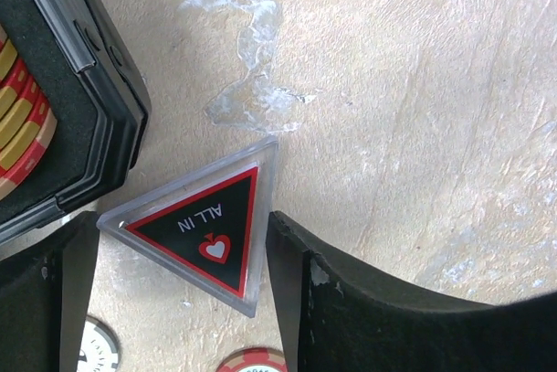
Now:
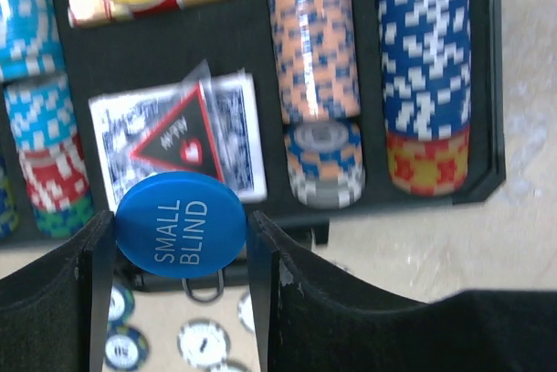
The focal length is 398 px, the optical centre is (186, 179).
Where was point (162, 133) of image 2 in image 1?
out of view
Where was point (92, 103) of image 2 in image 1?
out of view
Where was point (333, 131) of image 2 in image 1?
out of view
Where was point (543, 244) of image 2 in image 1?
[353, 178]
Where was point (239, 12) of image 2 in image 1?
out of view
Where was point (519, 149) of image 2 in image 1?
[247, 34]
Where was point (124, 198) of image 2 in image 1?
out of view
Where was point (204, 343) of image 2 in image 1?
out of view
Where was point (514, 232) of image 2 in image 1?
[302, 175]
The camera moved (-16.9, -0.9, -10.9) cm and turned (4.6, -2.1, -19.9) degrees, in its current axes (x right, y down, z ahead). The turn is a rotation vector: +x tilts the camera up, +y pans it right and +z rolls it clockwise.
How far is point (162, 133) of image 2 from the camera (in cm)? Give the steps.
In image 1: out of view, so can't triangulate
Depth by eye ≈ 21.0 cm
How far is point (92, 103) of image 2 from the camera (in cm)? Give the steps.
In image 1: out of view, so can't triangulate
Depth by eye ≈ 21.9 cm
